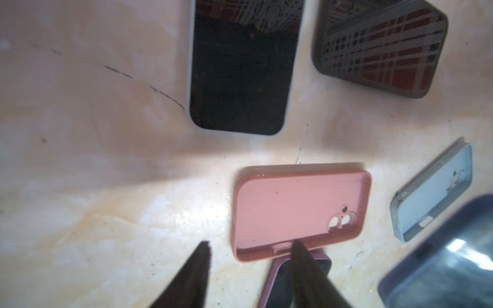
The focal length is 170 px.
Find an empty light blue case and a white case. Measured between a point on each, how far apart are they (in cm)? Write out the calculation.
Empty light blue case: pixel (431, 195), depth ≈ 24.8 cm
White case: pixel (240, 75), depth ≈ 11.4 cm
Offset across the image ≈ 28.7 cm
Depth offset = 24.8 - 11.4 = 13.4 cm
Total distance = sqrt(offset across the image^2 + depth offset^2) = sqrt(28.7^2 + 13.4^2) = 31.7 cm
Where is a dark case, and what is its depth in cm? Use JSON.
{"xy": [381, 48], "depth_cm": 15.0}
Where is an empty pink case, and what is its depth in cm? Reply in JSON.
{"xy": [293, 208], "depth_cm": 17.0}
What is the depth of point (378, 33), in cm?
14.4
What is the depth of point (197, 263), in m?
0.074
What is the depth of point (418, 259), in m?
0.267
